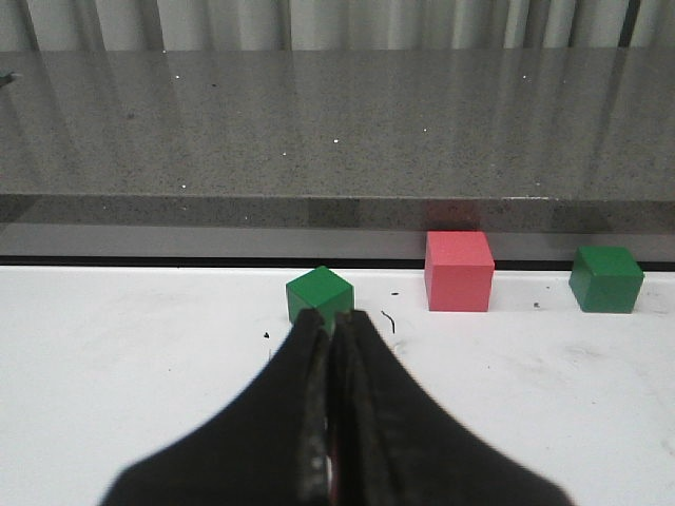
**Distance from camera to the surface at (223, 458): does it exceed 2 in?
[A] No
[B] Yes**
[B]

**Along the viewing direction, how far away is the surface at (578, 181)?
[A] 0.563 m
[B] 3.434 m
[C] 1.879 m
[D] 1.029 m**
[A]

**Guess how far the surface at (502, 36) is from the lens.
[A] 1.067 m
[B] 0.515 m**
[A]

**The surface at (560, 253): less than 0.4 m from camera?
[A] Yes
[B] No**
[B]

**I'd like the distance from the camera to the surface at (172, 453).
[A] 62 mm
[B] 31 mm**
[A]

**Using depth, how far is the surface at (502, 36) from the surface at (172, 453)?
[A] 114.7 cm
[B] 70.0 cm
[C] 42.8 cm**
[A]

